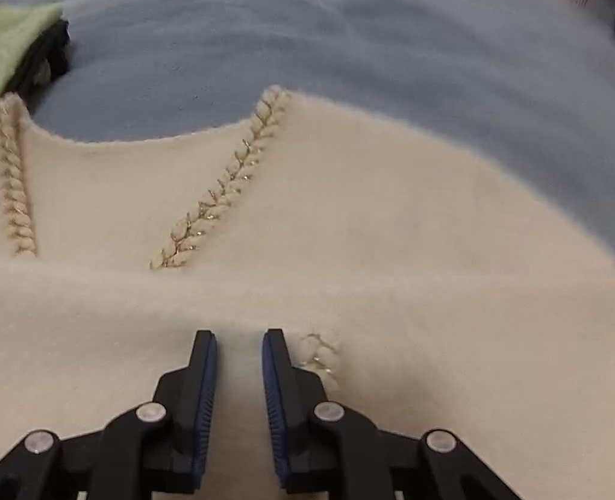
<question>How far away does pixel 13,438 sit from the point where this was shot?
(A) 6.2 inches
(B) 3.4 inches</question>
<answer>B</answer>
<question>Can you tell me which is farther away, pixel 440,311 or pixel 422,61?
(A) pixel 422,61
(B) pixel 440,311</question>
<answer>A</answer>
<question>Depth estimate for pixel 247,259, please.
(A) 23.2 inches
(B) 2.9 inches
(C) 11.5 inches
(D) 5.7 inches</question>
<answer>D</answer>
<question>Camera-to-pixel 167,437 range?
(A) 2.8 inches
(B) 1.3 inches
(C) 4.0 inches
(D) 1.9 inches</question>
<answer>A</answer>
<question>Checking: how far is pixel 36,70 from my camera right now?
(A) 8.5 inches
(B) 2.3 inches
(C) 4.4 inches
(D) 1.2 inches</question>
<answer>A</answer>
